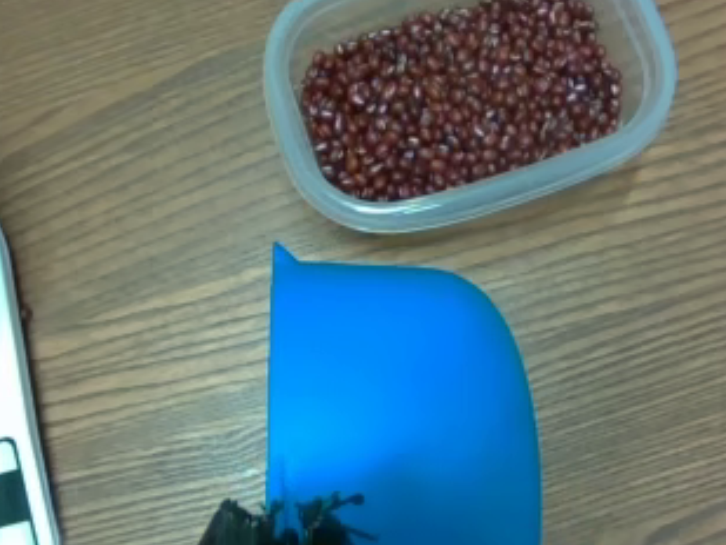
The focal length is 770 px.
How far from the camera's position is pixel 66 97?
39.7 cm

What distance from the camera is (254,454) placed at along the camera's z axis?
0.353 m

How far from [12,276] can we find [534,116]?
25.8 centimetres

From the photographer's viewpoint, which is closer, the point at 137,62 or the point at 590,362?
the point at 590,362

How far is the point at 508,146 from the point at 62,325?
0.229 m

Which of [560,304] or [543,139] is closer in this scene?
[543,139]

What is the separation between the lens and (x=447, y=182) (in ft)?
1.068

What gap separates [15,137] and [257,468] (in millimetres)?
217

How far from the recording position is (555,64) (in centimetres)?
34.4

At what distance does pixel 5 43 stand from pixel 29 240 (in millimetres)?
117

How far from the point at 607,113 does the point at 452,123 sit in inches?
2.62

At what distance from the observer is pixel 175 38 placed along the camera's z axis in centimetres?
40.2

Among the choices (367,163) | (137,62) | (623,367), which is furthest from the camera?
(137,62)

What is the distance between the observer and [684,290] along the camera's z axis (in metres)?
0.364

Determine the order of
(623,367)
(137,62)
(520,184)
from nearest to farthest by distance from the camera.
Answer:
(520,184) → (623,367) → (137,62)

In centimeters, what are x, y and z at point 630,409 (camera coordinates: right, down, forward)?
(11.9, 6.1, 35.2)

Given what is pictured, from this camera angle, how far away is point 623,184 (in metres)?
0.377

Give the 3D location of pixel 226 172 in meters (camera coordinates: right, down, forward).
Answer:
(-0.070, -0.051, 0.384)

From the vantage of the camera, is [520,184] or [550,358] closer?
[520,184]

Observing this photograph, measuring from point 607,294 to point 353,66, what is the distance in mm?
157

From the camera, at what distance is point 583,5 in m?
0.347

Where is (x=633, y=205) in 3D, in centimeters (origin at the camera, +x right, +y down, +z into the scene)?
(12.7, -3.2, 37.4)

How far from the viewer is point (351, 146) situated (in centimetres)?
33.3
